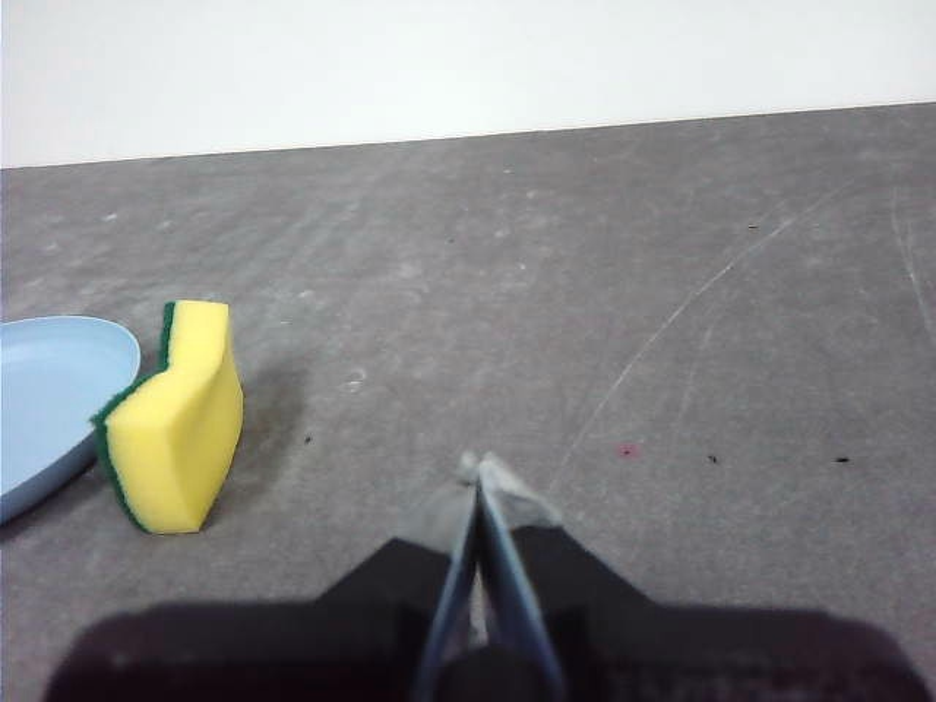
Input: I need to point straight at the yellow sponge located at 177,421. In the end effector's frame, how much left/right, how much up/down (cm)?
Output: 12.0 left, 5.1 down
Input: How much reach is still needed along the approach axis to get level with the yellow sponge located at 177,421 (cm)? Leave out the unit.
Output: 12.1
